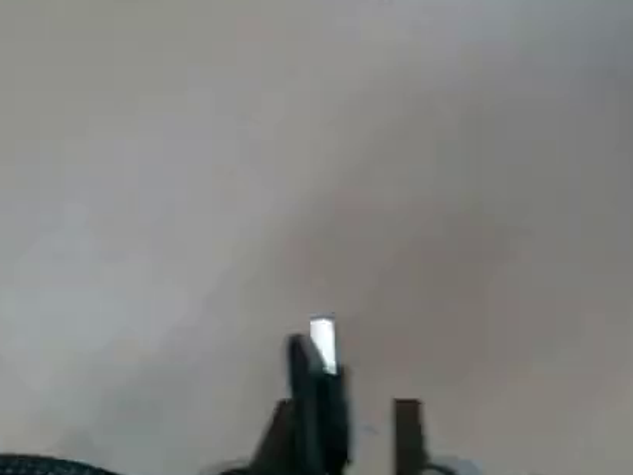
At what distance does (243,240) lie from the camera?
15.82 inches

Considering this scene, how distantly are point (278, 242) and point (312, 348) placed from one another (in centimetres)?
24.4

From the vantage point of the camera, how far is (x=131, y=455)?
0.46m

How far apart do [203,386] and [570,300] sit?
26.0 cm

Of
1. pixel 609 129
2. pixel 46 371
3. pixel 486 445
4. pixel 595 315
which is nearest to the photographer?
pixel 609 129

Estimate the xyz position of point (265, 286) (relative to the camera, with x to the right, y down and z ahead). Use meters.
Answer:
(-0.033, 0.033, 0.408)

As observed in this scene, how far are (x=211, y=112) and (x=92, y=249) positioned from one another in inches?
5.01

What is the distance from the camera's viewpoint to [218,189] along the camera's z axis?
0.40 metres

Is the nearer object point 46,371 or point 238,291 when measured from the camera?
point 238,291

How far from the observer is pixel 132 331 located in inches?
17.08

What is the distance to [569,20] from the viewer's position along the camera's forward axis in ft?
1.09

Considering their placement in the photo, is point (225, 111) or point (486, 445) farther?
point (486, 445)

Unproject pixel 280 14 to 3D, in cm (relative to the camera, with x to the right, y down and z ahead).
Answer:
(-2.1, -13.5, 36.1)

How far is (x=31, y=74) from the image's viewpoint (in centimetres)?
39.8

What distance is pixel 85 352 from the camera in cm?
44.5

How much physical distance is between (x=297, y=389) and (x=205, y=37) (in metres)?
0.28

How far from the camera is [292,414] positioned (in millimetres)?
142

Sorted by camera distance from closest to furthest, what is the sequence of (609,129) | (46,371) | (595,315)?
(609,129)
(595,315)
(46,371)

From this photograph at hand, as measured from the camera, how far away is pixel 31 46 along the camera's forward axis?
39.4 centimetres

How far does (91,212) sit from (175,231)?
0.192ft

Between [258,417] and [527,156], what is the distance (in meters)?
0.26

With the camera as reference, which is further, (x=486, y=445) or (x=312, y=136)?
(x=486, y=445)

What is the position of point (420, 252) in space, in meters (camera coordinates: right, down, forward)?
(0.068, 0.010, 0.383)
